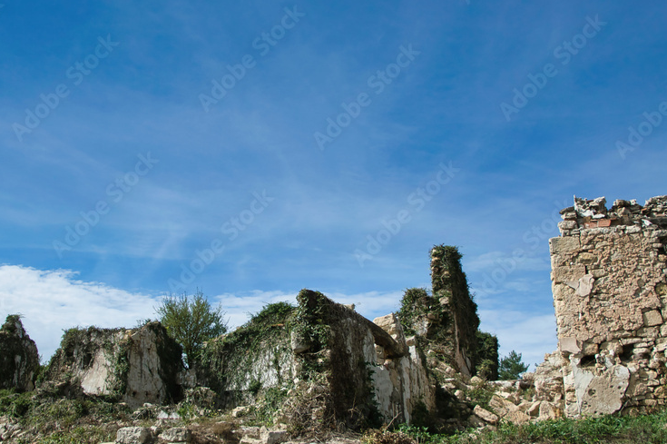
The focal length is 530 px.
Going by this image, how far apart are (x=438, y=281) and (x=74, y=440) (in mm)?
13693

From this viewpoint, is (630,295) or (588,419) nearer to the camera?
(588,419)

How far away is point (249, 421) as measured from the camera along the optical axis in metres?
10.7

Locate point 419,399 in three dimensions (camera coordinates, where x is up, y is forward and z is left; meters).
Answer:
(-4.86, 14.48, -2.33)

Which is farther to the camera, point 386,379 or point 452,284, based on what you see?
point 452,284

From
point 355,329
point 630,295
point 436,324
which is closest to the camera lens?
point 630,295

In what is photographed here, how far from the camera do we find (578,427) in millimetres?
6424

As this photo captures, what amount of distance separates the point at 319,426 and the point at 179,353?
918 centimetres

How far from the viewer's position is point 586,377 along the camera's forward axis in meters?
9.40

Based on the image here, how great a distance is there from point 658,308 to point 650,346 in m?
0.68

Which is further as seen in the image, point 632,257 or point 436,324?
point 436,324

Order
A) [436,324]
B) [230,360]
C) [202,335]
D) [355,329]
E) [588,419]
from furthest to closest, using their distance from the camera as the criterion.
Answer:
[202,335]
[436,324]
[230,360]
[355,329]
[588,419]

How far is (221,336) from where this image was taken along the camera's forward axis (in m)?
14.6

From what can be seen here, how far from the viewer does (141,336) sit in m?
16.1

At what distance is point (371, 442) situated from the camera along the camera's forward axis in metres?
6.96

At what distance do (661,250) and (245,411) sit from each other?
871 cm

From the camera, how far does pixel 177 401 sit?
53.3ft

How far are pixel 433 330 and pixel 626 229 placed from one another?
34.8 ft

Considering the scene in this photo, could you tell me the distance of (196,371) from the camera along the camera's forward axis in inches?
591

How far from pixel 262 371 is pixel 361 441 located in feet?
20.0

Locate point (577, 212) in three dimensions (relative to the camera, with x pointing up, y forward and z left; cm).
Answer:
(17, 1027, -456)

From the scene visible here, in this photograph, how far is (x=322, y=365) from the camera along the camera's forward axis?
10162 millimetres

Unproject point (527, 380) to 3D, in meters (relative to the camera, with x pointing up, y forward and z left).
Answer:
(-4.75, 16.03, -5.76)
